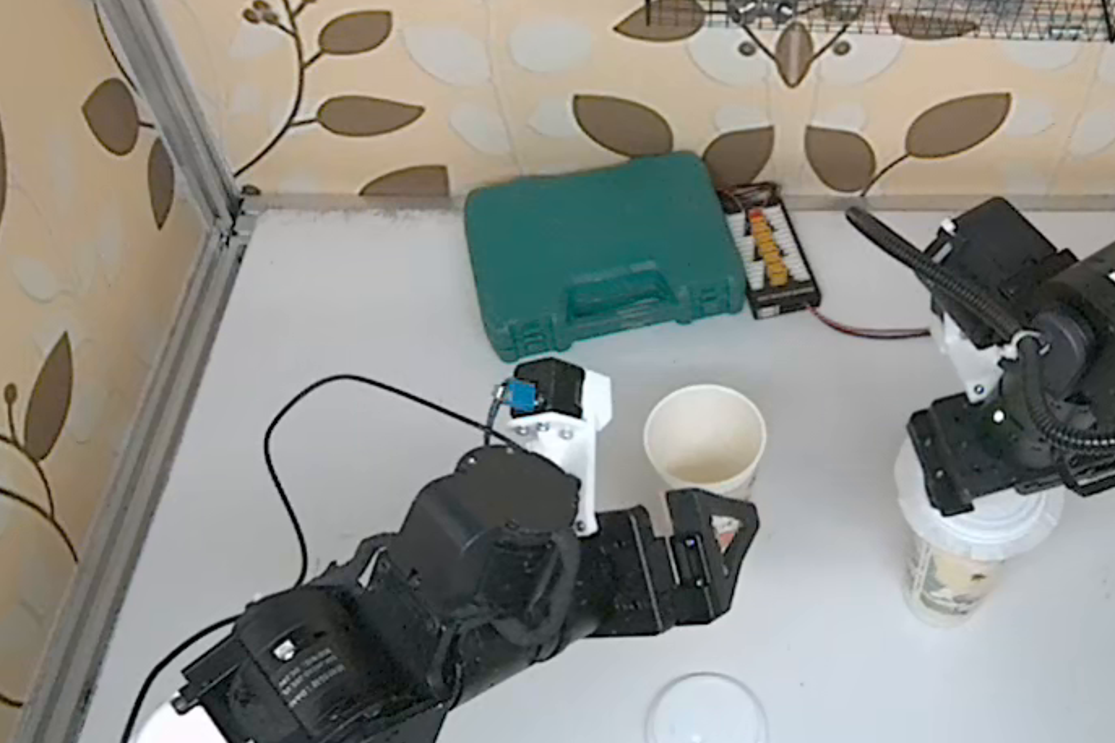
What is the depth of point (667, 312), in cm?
111.9
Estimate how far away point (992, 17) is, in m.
0.905
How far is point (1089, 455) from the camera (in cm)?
72.2
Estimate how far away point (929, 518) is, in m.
0.808
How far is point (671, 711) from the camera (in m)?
0.894
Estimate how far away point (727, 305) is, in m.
1.124
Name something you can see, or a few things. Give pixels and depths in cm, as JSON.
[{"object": "black screwdriver bit box", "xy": [760, 203], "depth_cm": 122.5}, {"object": "clear plastic lid", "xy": [706, 732], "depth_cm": 87.7}]
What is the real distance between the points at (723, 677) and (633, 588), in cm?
34.1
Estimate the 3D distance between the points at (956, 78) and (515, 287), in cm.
47.0
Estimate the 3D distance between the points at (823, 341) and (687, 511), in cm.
54.9
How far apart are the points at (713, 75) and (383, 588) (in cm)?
74.3
